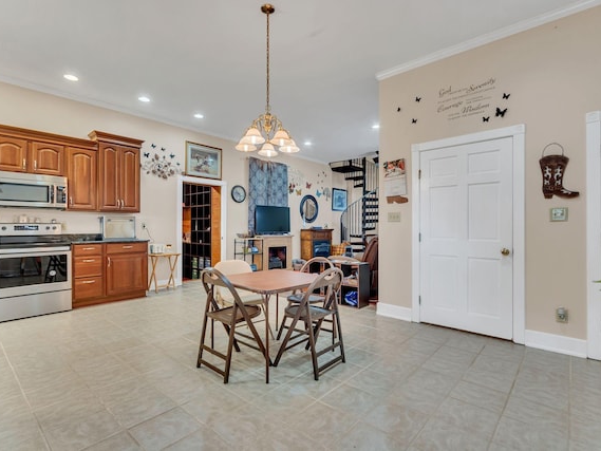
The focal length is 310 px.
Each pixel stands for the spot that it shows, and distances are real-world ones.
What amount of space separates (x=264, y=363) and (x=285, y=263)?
4.95 meters

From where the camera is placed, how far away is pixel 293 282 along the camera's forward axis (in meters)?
2.62

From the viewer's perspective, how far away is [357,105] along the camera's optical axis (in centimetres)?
503

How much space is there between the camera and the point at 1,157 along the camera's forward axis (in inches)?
157

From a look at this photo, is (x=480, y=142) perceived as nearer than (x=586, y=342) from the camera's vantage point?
No

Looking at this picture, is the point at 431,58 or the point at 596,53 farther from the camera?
the point at 431,58

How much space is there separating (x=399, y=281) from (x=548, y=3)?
3.04m

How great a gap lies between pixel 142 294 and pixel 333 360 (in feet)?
12.2

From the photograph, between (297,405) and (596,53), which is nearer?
(297,405)

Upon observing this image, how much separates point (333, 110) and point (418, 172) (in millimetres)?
2234

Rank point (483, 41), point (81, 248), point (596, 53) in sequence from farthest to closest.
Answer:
point (81, 248)
point (483, 41)
point (596, 53)

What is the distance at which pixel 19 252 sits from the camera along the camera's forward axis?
3.89 metres

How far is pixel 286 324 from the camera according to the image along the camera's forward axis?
12.1 feet

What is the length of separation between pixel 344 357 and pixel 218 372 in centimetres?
106

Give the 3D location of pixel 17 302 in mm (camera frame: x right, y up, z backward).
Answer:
(-3473, -949, -3924)

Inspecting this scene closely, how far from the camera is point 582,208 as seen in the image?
2.71 m

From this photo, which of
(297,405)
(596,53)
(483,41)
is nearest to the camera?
(297,405)

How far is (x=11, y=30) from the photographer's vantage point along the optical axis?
10.6 feet

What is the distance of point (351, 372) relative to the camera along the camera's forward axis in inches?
98.7

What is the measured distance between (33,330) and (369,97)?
5.22 m

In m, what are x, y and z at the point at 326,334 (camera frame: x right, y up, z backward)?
(0.29, -1.17, -3.35)

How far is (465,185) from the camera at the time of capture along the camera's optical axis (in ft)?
10.9

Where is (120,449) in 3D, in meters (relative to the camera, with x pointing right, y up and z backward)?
(-0.95, -1.19, -1.68)
